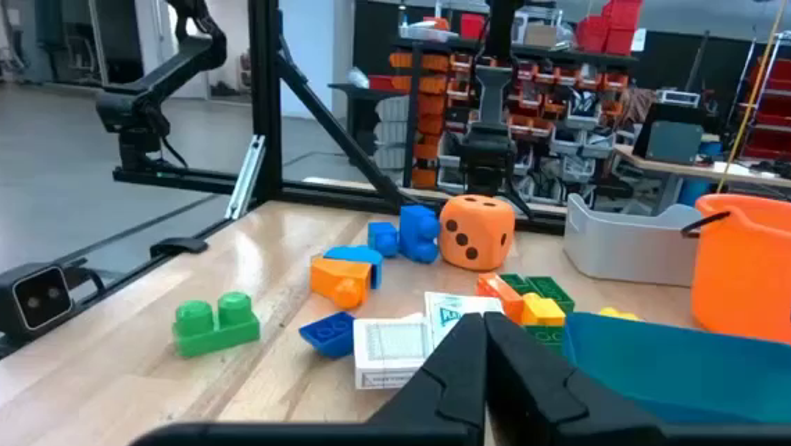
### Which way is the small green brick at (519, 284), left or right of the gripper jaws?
Right

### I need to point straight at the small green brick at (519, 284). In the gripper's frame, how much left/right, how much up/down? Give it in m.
Right 0.082 m and down 0.151 m

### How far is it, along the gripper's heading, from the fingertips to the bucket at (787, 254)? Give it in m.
Roughly 0.270 m

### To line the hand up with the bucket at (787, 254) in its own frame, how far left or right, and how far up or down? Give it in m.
Right 0.299 m and down 0.083 m

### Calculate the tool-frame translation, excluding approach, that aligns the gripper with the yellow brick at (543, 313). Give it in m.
Right 0.090 m and down 0.146 m

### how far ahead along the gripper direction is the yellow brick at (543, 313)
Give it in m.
Roughly 0.281 m

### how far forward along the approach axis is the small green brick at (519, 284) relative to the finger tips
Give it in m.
Roughly 0.358 m

